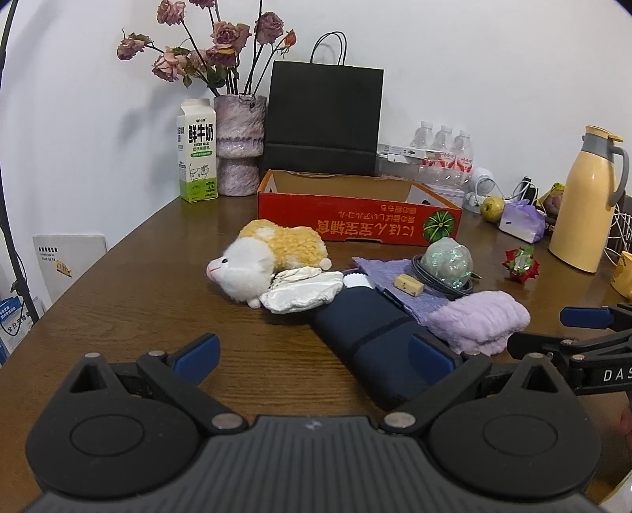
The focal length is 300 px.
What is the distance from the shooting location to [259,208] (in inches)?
16.25

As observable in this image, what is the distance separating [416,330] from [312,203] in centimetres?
25.2

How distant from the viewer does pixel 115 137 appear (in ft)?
2.171

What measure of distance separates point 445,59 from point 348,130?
39.9cm

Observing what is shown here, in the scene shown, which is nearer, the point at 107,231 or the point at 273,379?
the point at 273,379

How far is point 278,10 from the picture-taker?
552 mm

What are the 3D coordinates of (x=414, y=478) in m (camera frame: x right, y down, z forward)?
(0.018, 0.039, 0.040)

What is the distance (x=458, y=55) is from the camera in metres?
0.610

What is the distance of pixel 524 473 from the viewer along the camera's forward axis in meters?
0.034

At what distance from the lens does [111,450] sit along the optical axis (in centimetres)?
4.0

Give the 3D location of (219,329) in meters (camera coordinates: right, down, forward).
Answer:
(-0.085, 0.060, 0.249)

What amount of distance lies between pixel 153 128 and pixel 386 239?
0.687 m

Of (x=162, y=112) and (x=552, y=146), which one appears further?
(x=552, y=146)

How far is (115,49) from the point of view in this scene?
0.539m

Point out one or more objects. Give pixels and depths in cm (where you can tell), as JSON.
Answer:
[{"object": "crumpled white cloth", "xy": [302, 290], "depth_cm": 25.5}, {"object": "navy pouch", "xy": [371, 339], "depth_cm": 21.0}, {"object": "folded lilac towel", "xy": [480, 322], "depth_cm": 21.1}, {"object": "open red cardboard box", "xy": [356, 221], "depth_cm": 43.1}, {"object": "shiny green ball", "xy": [446, 263], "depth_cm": 30.6}, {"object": "yellow thermos", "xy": [585, 205]}]

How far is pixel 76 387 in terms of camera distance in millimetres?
62

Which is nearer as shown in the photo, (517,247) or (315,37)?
(517,247)

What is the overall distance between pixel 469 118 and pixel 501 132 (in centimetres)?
12.8
